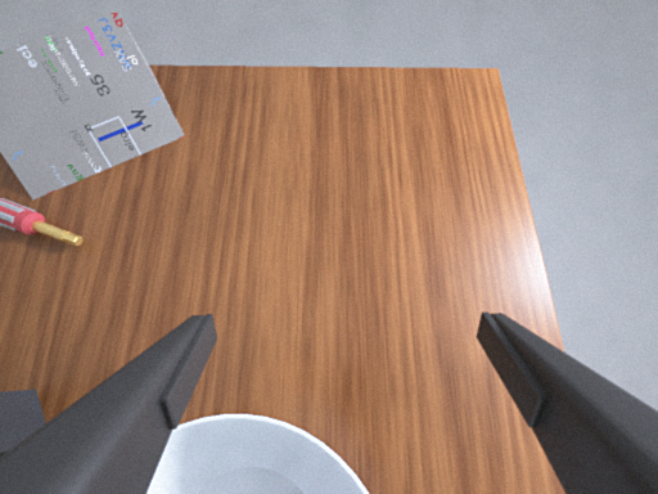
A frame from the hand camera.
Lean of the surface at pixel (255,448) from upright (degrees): 41
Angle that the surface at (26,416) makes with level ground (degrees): 90
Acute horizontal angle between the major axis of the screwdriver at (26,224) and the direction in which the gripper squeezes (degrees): 21
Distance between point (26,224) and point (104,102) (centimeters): 10.8
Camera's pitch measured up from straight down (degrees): 20
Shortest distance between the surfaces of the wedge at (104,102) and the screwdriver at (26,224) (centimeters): 1.1
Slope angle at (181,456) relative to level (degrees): 55
